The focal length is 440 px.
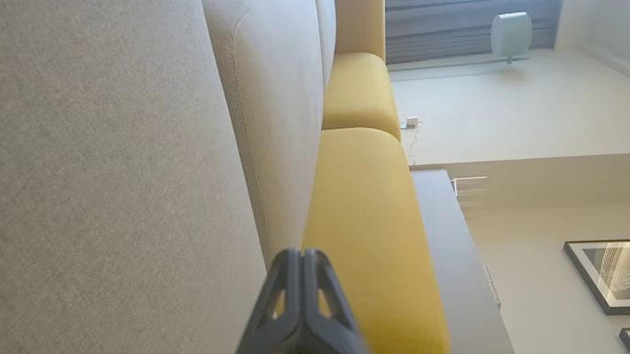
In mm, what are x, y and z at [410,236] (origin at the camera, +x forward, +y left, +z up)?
(1146, -251, -158)

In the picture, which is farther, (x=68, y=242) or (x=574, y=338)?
(x=574, y=338)

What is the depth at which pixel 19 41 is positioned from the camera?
16.6cm

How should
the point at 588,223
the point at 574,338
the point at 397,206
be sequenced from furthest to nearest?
the point at 588,223 > the point at 574,338 > the point at 397,206

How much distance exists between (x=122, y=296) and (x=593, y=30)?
4301 millimetres

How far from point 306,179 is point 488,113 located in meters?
1.863

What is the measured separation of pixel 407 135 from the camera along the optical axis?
2440 mm

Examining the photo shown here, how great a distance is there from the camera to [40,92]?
0.570ft

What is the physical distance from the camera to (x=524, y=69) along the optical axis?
10.786ft

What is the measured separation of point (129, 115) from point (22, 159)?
0.268 ft

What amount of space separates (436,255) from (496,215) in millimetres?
773

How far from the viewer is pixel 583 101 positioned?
262.6 centimetres

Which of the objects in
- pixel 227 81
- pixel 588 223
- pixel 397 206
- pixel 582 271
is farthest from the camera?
pixel 588 223

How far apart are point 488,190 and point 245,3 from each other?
5.619 ft

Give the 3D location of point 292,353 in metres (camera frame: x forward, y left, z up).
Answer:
(0.074, 0.004, -0.031)

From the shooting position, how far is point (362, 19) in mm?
2816

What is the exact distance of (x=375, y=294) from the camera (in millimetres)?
931

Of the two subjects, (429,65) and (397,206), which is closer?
(397,206)

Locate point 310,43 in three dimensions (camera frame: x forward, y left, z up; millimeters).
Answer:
(1301, 15, 384)

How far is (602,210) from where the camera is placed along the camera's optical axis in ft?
6.829

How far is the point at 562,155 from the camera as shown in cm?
203.9

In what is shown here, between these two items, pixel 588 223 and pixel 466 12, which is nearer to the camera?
pixel 588 223

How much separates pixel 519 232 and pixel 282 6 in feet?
5.162
